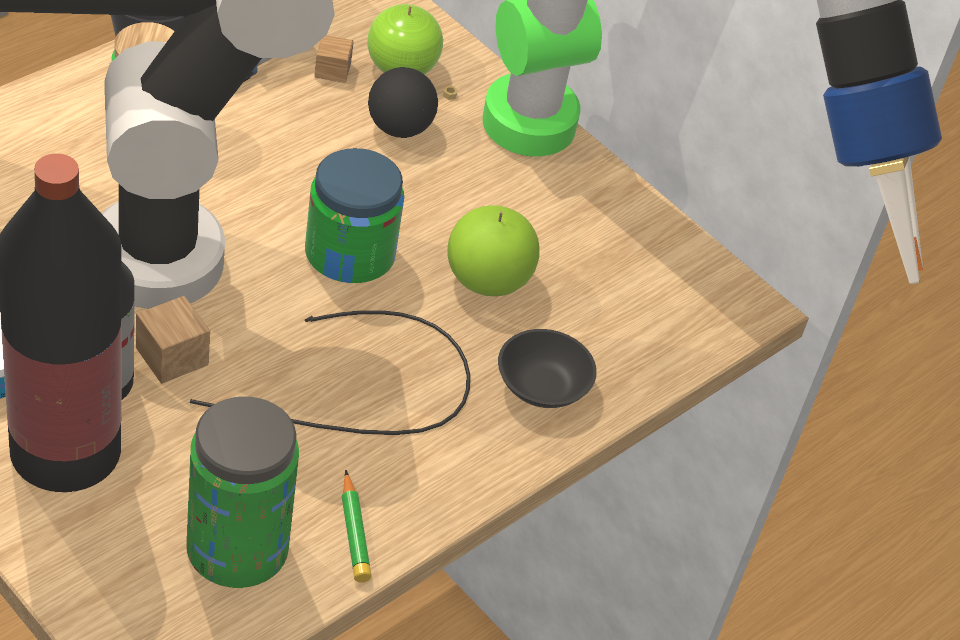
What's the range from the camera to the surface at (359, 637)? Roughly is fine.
I'd estimate 2.5 m.
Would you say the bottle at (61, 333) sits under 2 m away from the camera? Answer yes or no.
yes
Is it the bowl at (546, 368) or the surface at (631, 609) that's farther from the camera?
That's the surface at (631, 609).
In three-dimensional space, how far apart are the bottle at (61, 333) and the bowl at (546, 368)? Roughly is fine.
Close to 0.5 m.
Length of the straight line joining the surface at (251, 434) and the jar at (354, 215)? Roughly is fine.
About 0.3 m.
